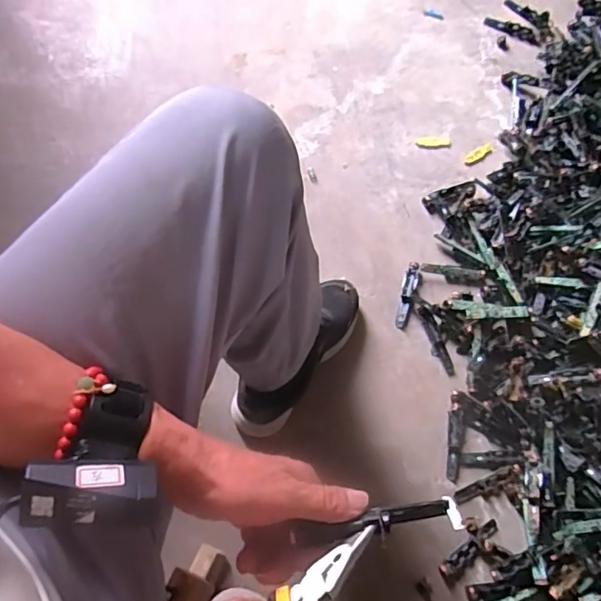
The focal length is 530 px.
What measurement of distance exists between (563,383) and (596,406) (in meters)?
0.053

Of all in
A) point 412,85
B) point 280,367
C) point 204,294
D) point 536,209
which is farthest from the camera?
point 412,85

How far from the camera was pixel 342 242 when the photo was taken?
0.855 meters

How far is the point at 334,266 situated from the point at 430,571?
45.0cm

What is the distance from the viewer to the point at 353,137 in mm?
909

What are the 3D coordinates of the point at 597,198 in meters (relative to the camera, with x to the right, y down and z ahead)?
(0.448, -0.154, 0.803)

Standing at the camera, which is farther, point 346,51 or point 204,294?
point 346,51

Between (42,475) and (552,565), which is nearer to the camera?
(42,475)

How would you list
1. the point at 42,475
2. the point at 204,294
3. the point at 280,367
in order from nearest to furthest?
the point at 42,475 < the point at 204,294 < the point at 280,367

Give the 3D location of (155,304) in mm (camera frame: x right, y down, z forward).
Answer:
(-97, 3, 358)

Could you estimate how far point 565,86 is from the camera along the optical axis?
0.909m

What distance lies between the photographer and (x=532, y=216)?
84.5cm

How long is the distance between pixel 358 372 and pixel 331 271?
16.2cm

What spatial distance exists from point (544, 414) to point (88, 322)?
2.140 feet

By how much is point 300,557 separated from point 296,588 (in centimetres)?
2.5

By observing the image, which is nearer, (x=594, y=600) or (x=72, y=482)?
(x=72, y=482)

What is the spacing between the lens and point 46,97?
90.8cm

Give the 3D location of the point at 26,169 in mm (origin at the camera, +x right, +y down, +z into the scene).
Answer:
(-438, -208, 850)

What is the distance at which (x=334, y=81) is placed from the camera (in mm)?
939

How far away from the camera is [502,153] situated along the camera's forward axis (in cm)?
89.9

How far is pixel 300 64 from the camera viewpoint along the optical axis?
3.097 feet

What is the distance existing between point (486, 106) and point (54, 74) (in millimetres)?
751

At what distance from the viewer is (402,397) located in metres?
0.790
